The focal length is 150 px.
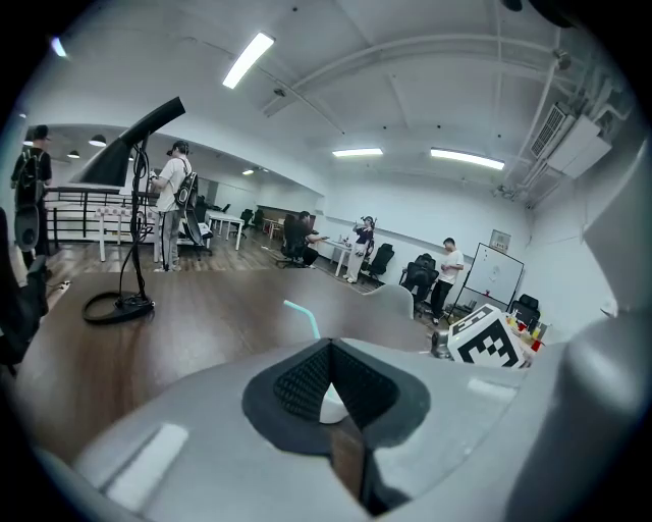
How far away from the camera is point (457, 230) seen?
2871 mm

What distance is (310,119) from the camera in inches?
103.88

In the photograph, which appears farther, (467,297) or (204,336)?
(467,297)

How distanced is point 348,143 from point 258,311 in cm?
413.5

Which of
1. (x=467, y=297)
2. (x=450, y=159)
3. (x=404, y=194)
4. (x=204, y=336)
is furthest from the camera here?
(x=404, y=194)

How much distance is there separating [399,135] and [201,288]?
12.140ft

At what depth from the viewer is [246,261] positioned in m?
2.826

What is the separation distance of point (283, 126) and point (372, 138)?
7.126 feet

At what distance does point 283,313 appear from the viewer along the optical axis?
1.517 ft

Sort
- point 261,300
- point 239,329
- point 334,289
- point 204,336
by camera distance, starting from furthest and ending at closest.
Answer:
point 334,289, point 261,300, point 239,329, point 204,336

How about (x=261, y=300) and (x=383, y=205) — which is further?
(x=383, y=205)

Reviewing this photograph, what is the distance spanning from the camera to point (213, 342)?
265 millimetres

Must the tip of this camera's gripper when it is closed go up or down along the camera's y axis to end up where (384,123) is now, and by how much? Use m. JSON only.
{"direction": "up", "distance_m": 2.661}

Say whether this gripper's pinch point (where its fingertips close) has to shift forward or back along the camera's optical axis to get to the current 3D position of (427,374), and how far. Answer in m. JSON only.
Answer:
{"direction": "back", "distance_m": 0.060}

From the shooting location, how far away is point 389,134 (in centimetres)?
242.0

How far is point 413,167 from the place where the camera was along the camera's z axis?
123.56 inches

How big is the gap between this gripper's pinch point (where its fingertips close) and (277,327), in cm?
33.5

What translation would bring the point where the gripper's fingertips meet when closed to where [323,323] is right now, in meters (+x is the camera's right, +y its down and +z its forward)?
(-0.022, 0.141, 0.360)

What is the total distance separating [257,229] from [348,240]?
361.5cm

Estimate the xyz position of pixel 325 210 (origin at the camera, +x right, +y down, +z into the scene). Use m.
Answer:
(-0.077, -1.651, 4.720)

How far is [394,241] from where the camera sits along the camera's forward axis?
369.8cm

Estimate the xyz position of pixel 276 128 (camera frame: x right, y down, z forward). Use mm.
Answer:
(-1227, -3201, 2896)

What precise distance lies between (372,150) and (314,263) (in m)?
2.851

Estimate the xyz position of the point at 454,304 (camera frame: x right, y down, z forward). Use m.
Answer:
(2.398, 0.789, 2.376)

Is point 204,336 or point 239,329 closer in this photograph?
point 204,336

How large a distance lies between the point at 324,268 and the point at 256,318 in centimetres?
337.8

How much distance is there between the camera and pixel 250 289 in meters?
0.538
